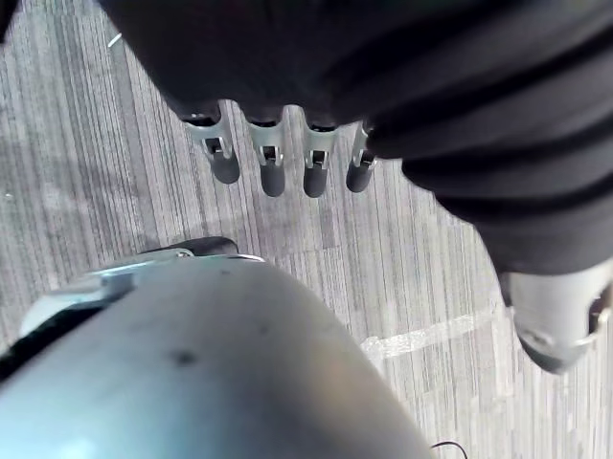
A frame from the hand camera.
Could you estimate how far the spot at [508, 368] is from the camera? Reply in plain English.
From the lens, the spot at [508, 368] is about 95.4 cm away.
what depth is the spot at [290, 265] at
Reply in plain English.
The spot at [290, 265] lies at roughly 65.4 cm from the camera.
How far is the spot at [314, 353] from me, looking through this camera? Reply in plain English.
Relative to the camera, the spot at [314, 353] sits at a depth of 10.6 cm.
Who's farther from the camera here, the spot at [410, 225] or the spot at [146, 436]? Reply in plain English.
Measured from the camera, the farther of the spot at [410, 225] and the spot at [146, 436] is the spot at [410, 225].
